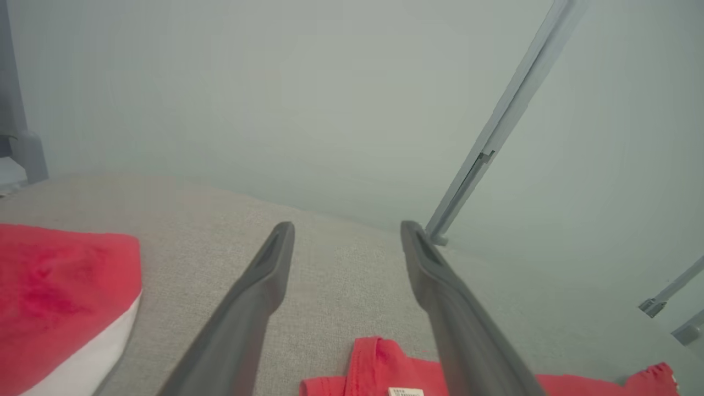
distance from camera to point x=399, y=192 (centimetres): 68.9
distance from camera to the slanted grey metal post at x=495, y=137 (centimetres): 64.3
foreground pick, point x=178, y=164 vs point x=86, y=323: point x=86, y=323
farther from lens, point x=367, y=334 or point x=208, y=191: point x=208, y=191
